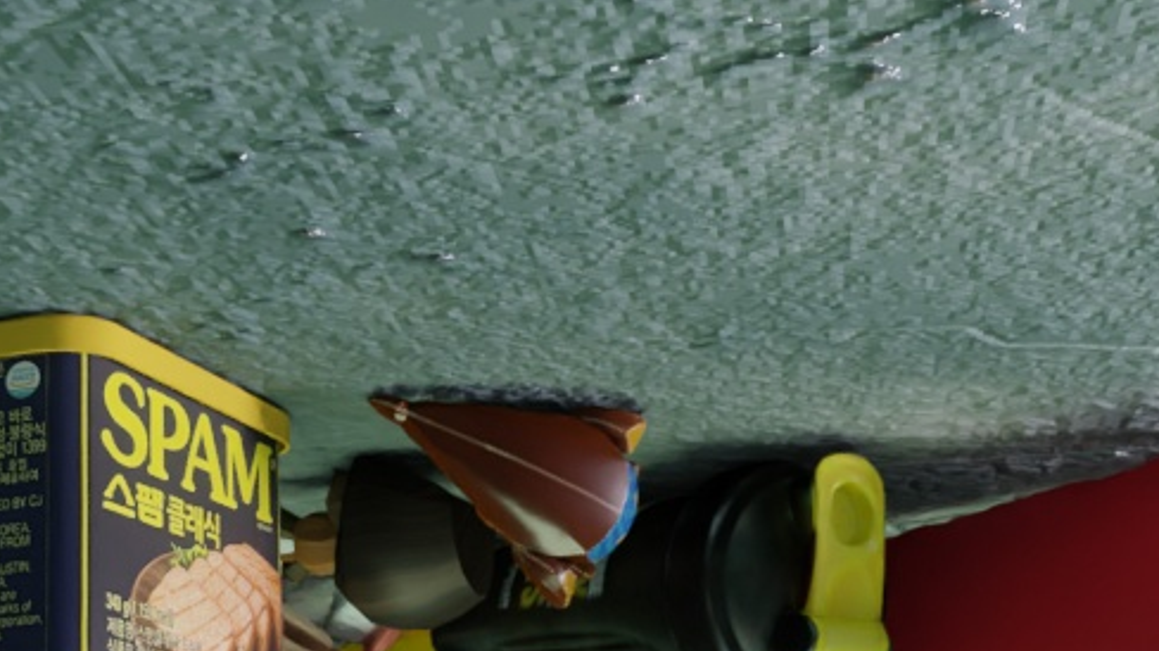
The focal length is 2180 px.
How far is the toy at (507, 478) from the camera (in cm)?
73.8
